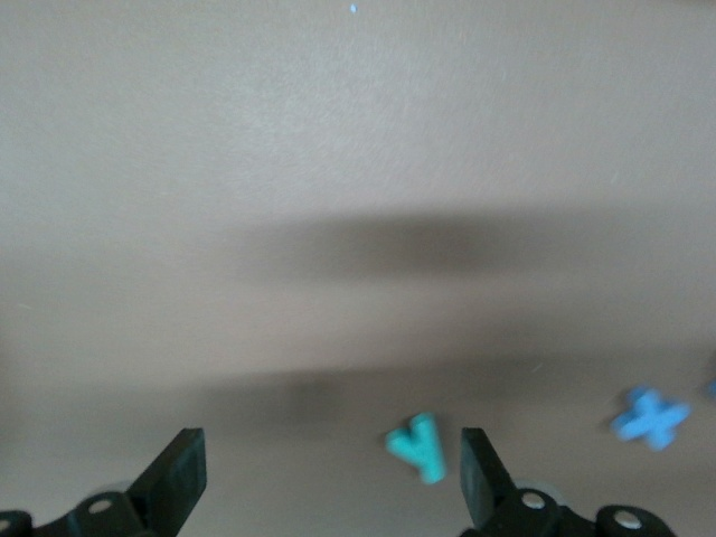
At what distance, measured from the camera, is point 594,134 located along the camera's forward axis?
184 millimetres

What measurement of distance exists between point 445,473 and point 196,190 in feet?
0.611

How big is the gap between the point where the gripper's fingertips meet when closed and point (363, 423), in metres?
0.057

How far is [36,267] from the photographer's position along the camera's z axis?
0.211 m

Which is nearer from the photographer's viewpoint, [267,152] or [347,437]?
[267,152]

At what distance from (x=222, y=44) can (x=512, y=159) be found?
135 mm

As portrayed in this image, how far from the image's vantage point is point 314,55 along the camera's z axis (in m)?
0.183

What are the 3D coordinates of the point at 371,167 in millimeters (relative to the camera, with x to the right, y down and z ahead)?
(5, -47, 192)

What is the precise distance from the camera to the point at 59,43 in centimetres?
18.8

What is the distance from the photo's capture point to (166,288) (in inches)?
8.23

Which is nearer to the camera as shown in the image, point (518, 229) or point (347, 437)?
point (518, 229)

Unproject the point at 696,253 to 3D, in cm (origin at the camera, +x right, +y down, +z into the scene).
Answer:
(14.9, -0.9, 19.2)

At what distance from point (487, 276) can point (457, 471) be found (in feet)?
0.338

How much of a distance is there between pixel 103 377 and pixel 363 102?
188mm

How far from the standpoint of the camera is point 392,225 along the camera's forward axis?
0.197 meters

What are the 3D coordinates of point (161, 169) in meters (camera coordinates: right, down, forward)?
(-0.091, -0.047, 0.197)

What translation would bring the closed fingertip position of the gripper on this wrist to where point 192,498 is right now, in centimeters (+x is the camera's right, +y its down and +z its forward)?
(-4.4, 1.1, -2.5)

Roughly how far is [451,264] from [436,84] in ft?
0.257

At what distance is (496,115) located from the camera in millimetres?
184

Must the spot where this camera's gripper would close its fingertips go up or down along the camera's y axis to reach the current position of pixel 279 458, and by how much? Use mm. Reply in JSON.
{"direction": "down", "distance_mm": 34}

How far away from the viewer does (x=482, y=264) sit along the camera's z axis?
0.650 ft

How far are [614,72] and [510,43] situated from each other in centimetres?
4.5

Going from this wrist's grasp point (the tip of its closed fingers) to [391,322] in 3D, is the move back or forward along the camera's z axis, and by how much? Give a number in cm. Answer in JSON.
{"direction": "forward", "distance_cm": 4.2}

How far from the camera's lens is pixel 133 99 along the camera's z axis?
0.626ft
